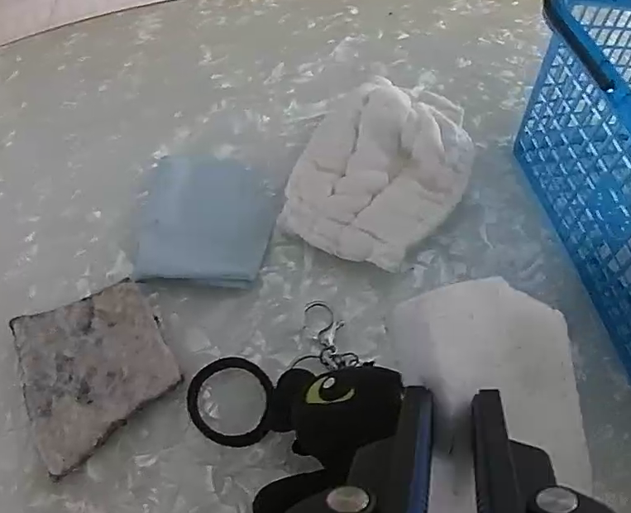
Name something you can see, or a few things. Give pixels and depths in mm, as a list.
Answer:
- white foam block [491,367]: 119 mm
- black plush keychain [342,400]: 202 mm
- folded light-blue cloth [202,222]: 294 mm

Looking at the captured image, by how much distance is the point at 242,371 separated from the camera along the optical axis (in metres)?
0.258

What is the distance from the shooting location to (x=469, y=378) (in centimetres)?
11.5

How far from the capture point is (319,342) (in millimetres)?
267

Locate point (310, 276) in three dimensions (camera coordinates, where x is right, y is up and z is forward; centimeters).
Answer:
(-0.3, -1.1, 28.6)

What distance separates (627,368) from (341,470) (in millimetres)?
182

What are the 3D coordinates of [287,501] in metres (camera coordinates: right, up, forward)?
(-0.017, -0.104, 0.201)

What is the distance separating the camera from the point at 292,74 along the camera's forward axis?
1.207 feet

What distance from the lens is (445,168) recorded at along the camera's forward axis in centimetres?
29.9

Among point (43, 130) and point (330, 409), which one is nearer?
point (330, 409)

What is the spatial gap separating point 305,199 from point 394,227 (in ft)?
0.178

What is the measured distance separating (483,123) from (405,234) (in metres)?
0.135

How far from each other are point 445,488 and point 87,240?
0.848 ft

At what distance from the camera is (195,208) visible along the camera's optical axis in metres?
0.299

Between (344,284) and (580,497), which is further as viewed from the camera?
(344,284)

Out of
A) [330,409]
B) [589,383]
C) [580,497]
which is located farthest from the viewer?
[589,383]

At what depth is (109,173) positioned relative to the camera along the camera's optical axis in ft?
1.041

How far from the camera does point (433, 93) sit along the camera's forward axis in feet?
1.197
